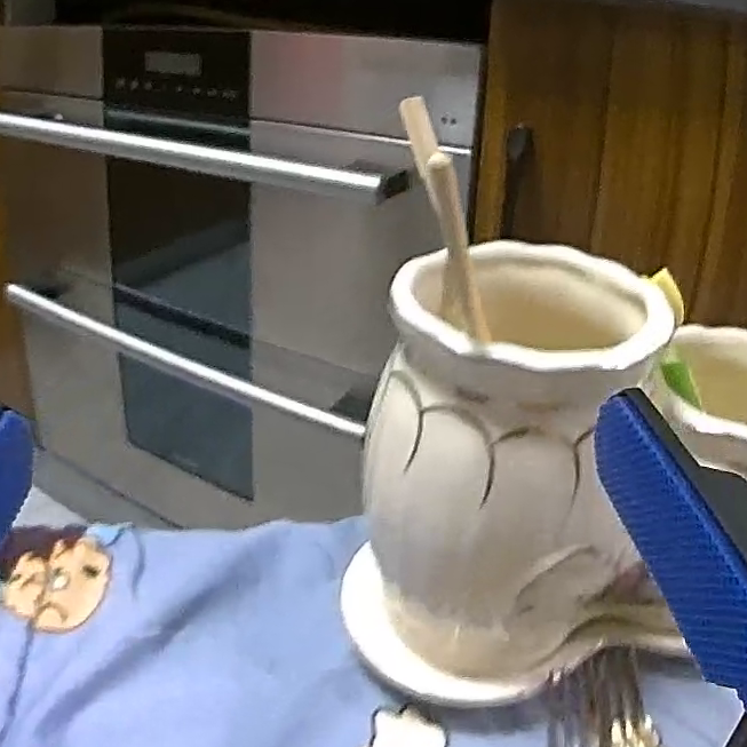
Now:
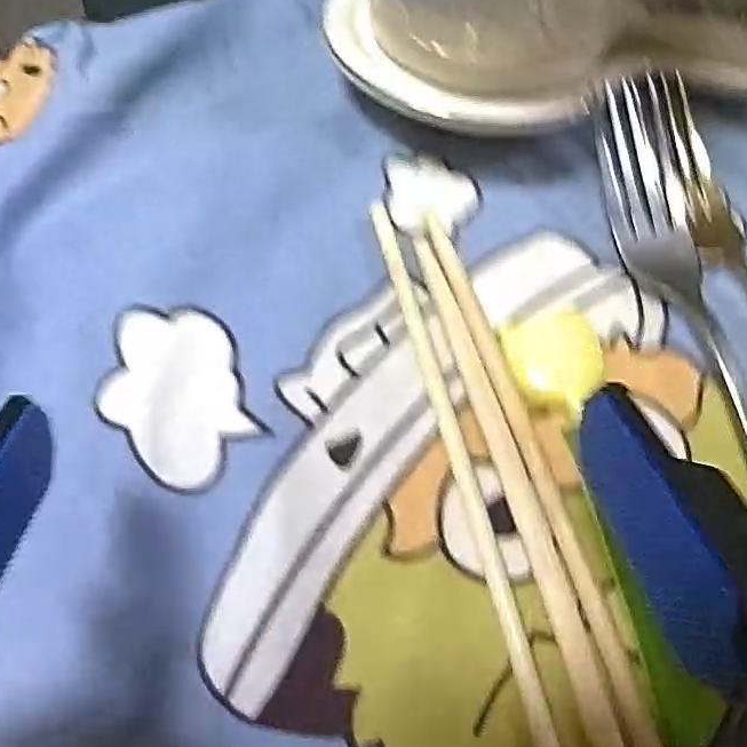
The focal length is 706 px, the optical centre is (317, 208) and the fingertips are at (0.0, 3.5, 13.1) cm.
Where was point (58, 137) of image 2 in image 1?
[111, 653]
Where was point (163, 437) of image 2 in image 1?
out of view
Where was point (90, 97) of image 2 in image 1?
[140, 624]
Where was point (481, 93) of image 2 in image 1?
[458, 672]
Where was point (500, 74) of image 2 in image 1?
[475, 663]
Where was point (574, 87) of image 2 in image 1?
[536, 669]
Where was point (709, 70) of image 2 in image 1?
[658, 640]
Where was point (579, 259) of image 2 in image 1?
out of view
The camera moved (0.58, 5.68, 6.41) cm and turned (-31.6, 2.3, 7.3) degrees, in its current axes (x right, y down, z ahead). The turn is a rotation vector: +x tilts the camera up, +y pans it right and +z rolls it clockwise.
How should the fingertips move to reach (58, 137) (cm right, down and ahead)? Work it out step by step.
Match in image 1: (111, 653)
Lens distortion: too large to triangulate
Depth ≈ 20.4 cm
Right of the camera ≈ -7.9 cm
Down from the camera ≈ -2.1 cm
Offset = (right, down, depth) − fingertips = (-7.9, -2.1, 20.4) − (0.0, 3.5, 13.1) = (-7.9, -5.6, 7.3) cm
Would the fingertips close on that exact spot? no
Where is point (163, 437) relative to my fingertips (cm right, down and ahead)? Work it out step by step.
Match in image 1: out of view, so can't triangulate
Depth ≈ 15.1 cm
Right of the camera ≈ -3.5 cm
Down from the camera ≈ 5.2 cm
Offset = (right, down, depth) − fingertips = (-3.5, 5.2, 15.1) − (0.0, 3.5, 13.1) = (-3.5, 1.7, 2.0) cm
Would the fingertips close on that exact spot? no
